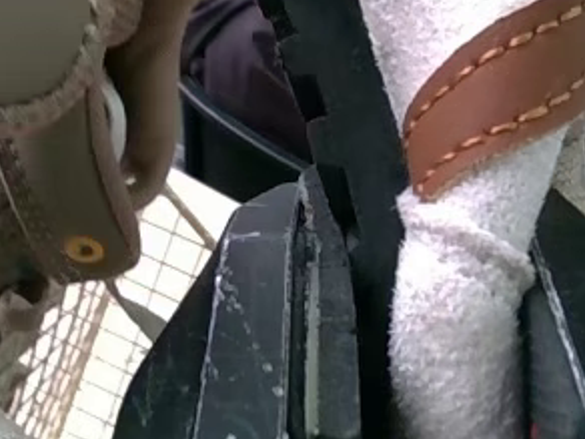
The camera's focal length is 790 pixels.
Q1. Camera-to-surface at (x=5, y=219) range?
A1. 0.167 metres from the camera.

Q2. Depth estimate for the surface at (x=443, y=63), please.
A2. 0.071 metres.

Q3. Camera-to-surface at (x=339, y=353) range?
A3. Approximately 0.065 metres.

